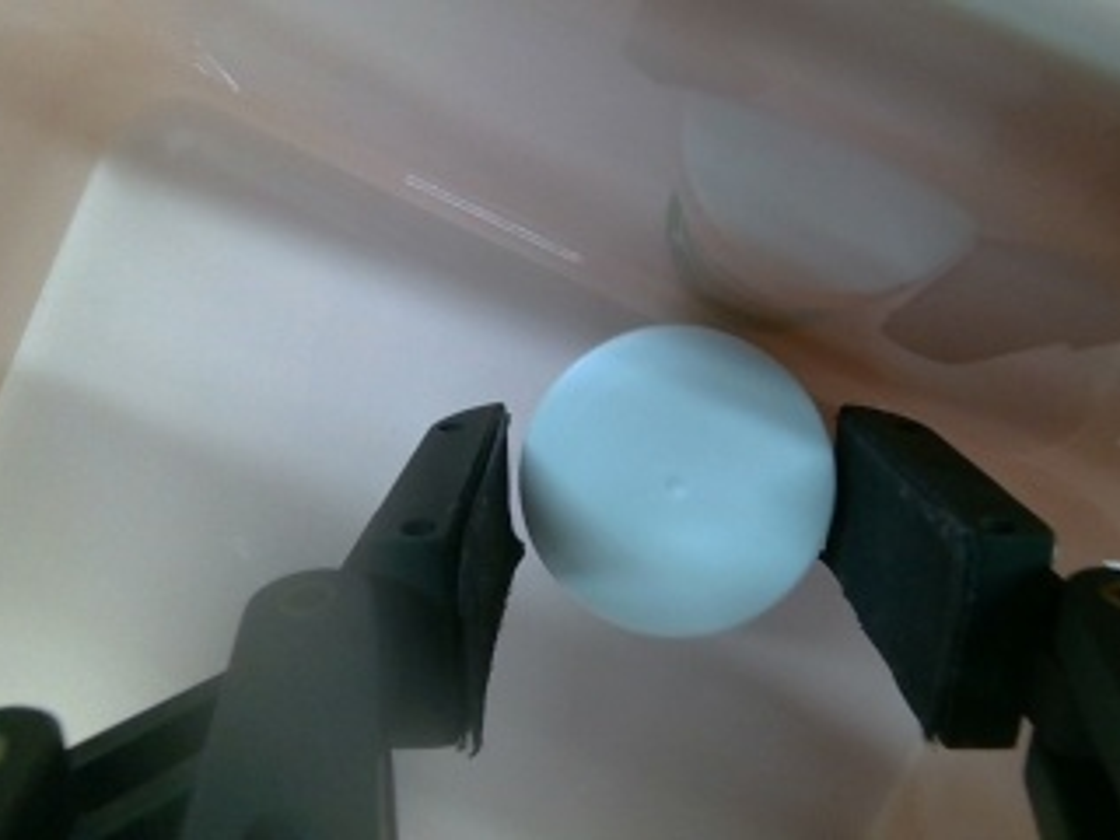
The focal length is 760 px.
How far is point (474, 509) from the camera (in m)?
0.08
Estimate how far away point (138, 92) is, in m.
0.15
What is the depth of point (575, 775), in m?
0.16
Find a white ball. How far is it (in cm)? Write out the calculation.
Pixel: (680, 481)
Opposite edges: (568, 372), (786, 590)
Size in the image = sqrt((786 - 568)^2 + (590 - 372)^2) = 308 px
Physical size: about 3.3 cm
Depth = focal length * physical size / size in the image = 760 * 3.3 / 308 = 8.1 cm
